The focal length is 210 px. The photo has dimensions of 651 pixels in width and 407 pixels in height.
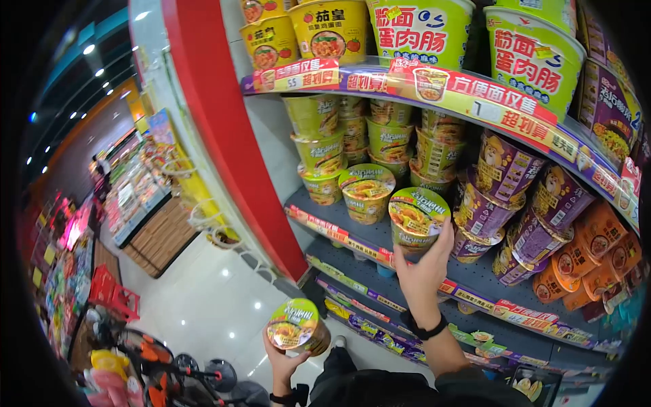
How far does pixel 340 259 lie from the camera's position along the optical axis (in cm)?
77.7

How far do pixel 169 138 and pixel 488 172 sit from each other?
909mm

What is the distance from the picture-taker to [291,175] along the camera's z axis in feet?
1.991

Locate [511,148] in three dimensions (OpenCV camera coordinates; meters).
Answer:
(0.241, -0.087, 0.205)

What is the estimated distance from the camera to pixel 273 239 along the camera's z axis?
636 mm

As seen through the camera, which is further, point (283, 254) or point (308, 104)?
point (283, 254)

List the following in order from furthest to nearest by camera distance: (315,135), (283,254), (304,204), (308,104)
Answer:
(283,254), (304,204), (315,135), (308,104)

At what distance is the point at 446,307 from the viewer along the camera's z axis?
590 millimetres

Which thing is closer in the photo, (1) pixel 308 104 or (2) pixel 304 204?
(1) pixel 308 104

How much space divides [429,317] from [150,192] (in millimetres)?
2520

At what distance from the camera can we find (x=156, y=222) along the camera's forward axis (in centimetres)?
150.7

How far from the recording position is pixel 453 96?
0.555 ft

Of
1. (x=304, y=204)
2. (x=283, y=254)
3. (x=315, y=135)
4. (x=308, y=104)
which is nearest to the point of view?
(x=308, y=104)

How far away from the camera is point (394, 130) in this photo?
469 mm

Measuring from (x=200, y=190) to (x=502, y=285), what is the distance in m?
1.103

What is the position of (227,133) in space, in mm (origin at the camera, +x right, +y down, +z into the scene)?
(-246, -172, 393)

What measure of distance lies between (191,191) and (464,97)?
1.063 metres

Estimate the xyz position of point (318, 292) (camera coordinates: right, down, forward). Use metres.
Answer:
(-0.124, 0.498, 1.199)

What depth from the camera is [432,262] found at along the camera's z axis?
34.0 cm

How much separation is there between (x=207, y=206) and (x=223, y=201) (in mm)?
302

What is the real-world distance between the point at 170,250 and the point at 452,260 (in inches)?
106.25

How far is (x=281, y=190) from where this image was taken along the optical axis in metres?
0.607

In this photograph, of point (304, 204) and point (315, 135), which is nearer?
point (315, 135)
